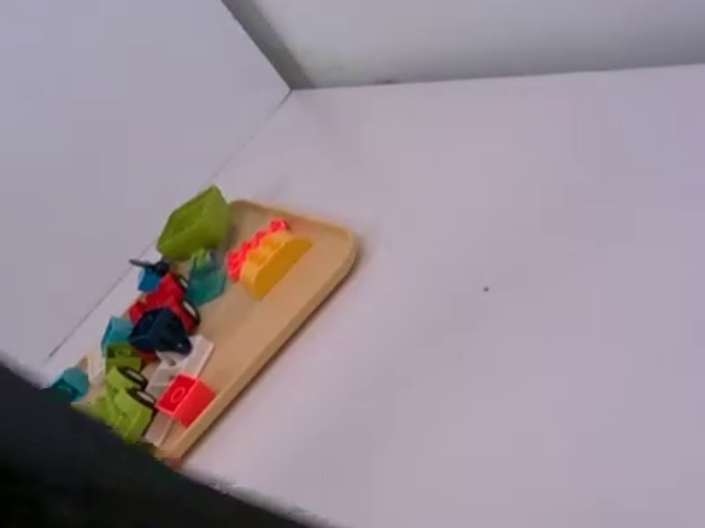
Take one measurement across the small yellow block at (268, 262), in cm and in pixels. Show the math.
Physical span ≈ 5.5 cm
Edge pixels: (246, 286), (293, 235)
Span in pixels = √((293 - 246)² + (286 - 235)²) = 69 px
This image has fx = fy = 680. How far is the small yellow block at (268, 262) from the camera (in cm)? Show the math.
Distance from the camera = focal length · physical span / span in pixels = 680 · 5.5 / 69 = 54.2 cm
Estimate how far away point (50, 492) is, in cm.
10.6
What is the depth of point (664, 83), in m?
0.396
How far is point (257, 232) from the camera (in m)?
0.620
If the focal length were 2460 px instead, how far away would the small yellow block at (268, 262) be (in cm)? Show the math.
Distance from the camera = focal length · physical span / span in pixels = 2460 · 5.5 / 69 = 196.1 cm
